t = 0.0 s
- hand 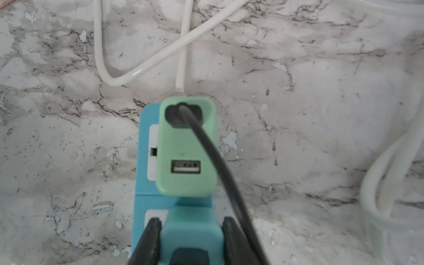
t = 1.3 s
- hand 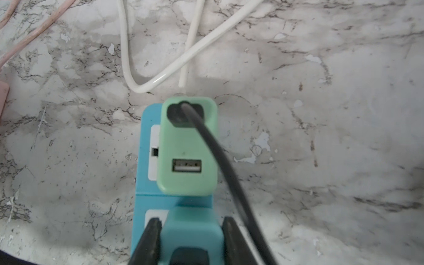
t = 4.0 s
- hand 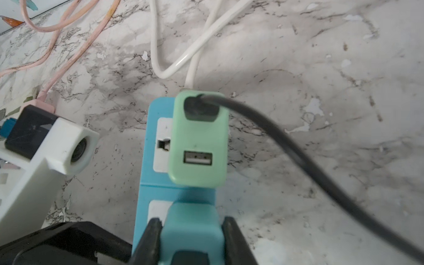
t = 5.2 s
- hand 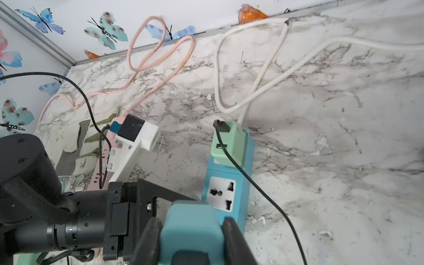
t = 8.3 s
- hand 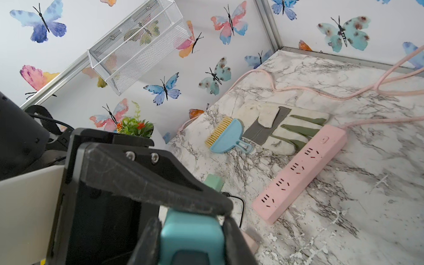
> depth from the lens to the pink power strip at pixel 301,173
0.429 m
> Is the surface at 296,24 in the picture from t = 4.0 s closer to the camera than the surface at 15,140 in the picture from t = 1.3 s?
Yes
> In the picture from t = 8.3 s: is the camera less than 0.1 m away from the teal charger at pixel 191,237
Yes
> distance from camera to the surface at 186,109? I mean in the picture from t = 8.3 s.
0.825 m
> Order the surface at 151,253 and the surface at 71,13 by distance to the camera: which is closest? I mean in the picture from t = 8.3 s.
The surface at 151,253
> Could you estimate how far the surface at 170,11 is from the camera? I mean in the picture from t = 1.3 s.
0.197 m
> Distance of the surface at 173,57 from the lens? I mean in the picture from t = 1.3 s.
0.187 m
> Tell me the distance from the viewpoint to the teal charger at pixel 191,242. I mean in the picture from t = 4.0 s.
0.080 m
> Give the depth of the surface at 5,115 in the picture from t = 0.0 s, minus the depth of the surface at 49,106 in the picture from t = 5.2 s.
-0.419 m
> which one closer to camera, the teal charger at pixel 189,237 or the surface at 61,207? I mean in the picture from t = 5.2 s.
The teal charger at pixel 189,237
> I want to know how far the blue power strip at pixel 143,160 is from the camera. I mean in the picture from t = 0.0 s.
0.112 m
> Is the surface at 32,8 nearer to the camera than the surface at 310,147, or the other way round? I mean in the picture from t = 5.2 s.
The surface at 310,147
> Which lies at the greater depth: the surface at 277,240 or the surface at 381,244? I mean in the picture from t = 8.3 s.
The surface at 277,240
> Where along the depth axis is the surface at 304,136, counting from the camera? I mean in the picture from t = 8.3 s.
0.501 m
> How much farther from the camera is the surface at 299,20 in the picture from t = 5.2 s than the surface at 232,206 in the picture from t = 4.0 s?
0.191 m
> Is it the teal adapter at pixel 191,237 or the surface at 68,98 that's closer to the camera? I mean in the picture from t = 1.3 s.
The teal adapter at pixel 191,237
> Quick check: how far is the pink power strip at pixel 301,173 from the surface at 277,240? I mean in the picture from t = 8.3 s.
0.123 m
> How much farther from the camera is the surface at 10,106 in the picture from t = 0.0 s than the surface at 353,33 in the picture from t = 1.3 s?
0.033 m
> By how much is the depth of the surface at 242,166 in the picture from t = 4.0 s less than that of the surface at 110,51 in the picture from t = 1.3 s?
0.045 m
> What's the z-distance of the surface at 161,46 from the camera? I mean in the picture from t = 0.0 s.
0.182 m
